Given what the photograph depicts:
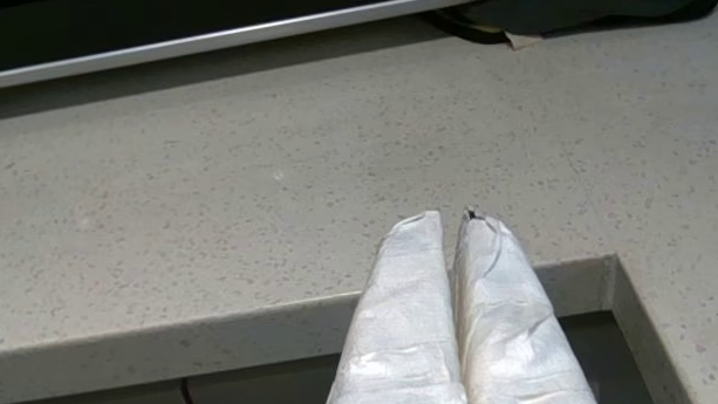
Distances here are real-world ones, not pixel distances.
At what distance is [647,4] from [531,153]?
0.543 ft

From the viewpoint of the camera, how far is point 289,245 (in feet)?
1.213

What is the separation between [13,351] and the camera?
0.341 m

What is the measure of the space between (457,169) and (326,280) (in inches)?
4.10

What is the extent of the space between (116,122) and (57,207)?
8.4 centimetres

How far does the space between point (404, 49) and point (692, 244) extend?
0.245 m

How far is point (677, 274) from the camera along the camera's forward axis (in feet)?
1.080

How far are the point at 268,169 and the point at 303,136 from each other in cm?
3.5

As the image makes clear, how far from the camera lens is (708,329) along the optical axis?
0.308m

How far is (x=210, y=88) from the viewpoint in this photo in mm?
508

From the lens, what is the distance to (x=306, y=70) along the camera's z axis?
1.675 ft

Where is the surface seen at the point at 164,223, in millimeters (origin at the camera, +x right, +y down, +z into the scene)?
(-102, 12, 397)

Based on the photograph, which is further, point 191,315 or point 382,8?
point 382,8

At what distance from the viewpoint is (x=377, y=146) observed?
430mm

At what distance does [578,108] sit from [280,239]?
189 mm

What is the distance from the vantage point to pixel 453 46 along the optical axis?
1.680 feet

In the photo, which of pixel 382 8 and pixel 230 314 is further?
pixel 382 8

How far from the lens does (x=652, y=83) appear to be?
0.446 m

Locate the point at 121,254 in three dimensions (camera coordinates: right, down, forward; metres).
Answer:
(-0.119, 0.027, 0.380)

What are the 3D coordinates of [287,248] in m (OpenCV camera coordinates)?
(-0.035, 0.023, 0.368)
